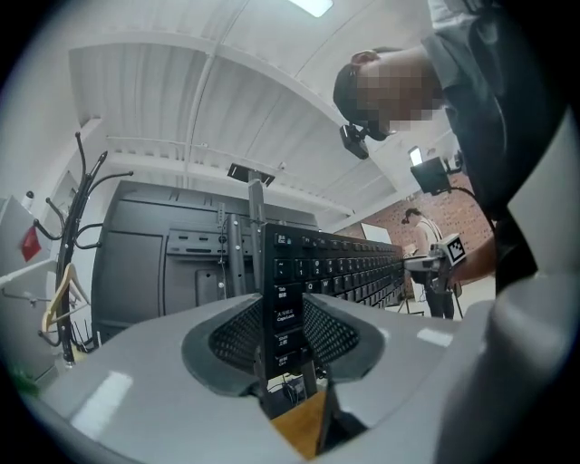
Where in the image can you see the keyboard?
<326, 267>

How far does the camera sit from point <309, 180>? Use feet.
approx. 8.5 ft

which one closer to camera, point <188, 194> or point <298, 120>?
point <188, 194>

